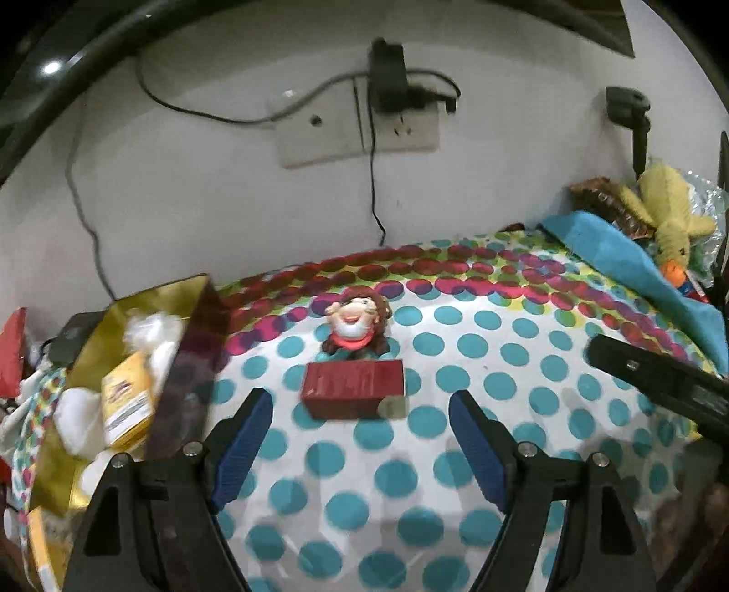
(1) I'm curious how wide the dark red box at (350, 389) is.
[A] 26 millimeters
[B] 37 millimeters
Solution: B
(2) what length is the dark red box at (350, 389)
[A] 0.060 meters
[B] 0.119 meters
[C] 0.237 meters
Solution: A
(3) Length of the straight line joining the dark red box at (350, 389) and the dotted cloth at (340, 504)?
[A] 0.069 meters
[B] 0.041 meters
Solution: A
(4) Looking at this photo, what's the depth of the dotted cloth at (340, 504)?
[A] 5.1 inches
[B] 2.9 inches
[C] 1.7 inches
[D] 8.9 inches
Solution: A
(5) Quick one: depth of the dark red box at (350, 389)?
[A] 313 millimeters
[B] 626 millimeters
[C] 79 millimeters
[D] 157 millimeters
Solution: D
